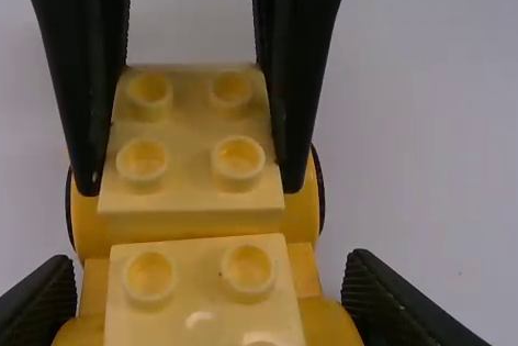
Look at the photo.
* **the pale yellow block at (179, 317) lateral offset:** left by 0.005 metres
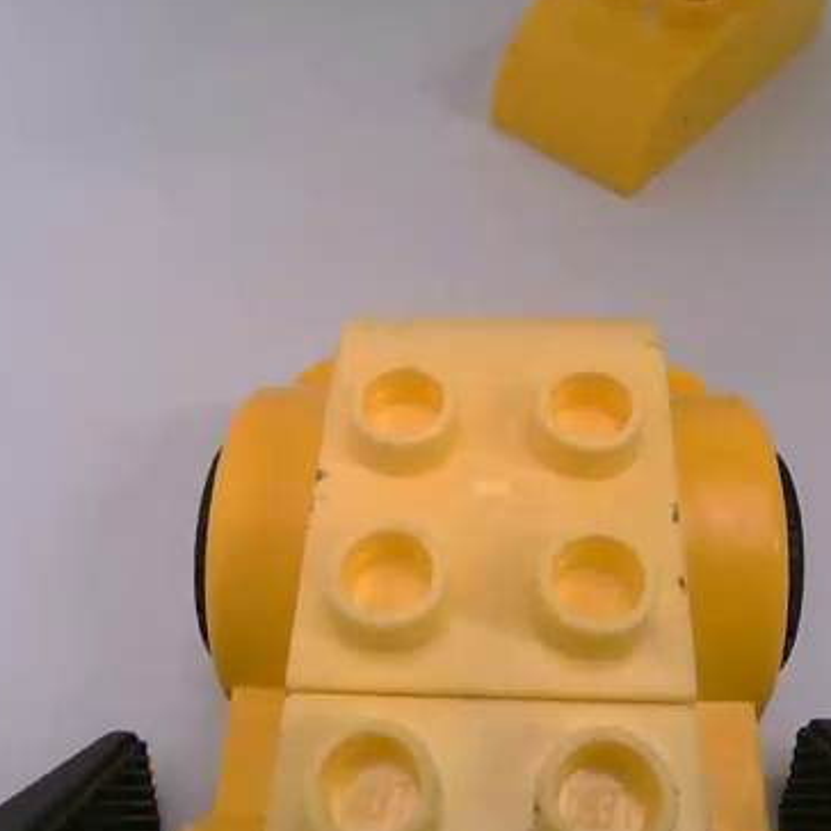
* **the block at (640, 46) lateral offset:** right by 0.027 metres
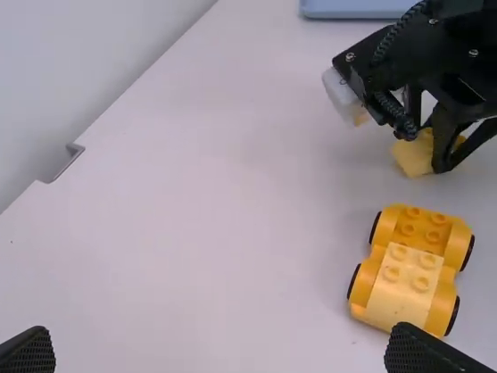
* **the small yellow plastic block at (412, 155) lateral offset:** right by 0.161 metres
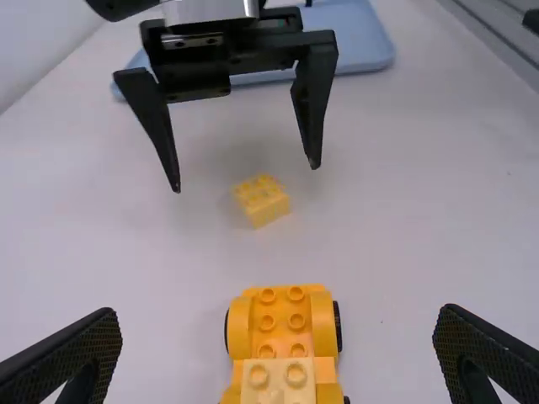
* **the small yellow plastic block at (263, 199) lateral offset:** left by 0.011 metres
